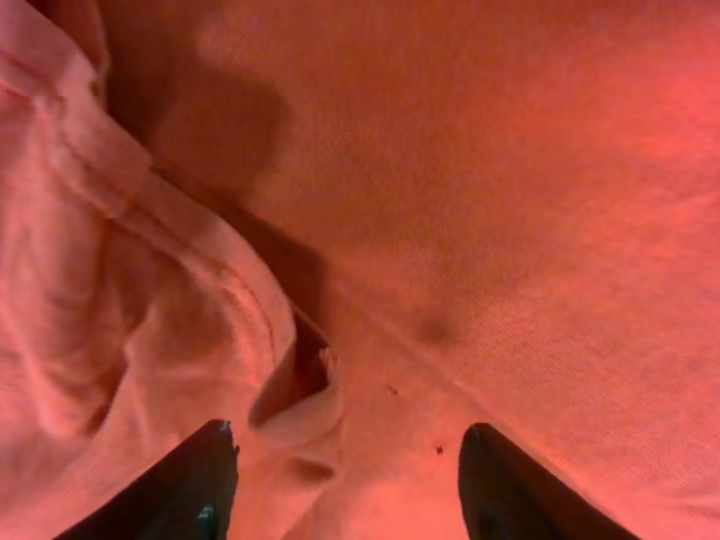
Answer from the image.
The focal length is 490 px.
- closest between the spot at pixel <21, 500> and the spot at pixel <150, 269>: the spot at pixel <150, 269>
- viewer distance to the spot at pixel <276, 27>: 10.4 centimetres
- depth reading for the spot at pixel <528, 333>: 11.5 centimetres
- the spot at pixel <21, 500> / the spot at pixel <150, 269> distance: 8.2 centimetres
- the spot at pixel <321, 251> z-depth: 11.4 centimetres
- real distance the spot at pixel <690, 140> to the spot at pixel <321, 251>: 8.2 centimetres
